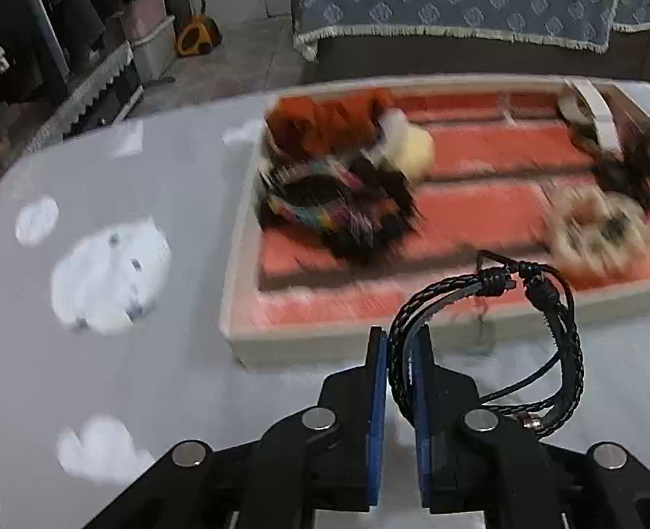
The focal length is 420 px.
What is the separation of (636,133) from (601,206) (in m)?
0.087

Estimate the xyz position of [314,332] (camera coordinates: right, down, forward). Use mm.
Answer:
(-5, 30, 184)

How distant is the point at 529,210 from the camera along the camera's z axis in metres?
0.253

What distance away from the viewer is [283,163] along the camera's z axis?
0.882 feet

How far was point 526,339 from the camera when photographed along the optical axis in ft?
0.636

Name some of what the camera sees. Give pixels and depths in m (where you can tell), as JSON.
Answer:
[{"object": "worktop", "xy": [61, 347], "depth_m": 0.235}, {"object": "black braided cord bracelet", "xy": [493, 339]}]

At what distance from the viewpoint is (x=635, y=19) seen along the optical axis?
3.835 ft

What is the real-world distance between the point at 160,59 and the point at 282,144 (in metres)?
2.788

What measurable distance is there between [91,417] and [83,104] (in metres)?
2.003

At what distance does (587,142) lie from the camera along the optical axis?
0.924ft

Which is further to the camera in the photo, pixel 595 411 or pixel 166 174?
pixel 166 174

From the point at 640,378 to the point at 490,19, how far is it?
1541mm

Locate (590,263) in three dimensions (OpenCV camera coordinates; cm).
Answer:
(14.5, 0.1, 19.7)

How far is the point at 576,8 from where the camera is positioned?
1.189m

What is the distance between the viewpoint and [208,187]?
12.47 inches

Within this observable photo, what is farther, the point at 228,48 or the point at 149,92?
the point at 228,48

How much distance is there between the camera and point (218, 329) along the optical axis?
23.2cm
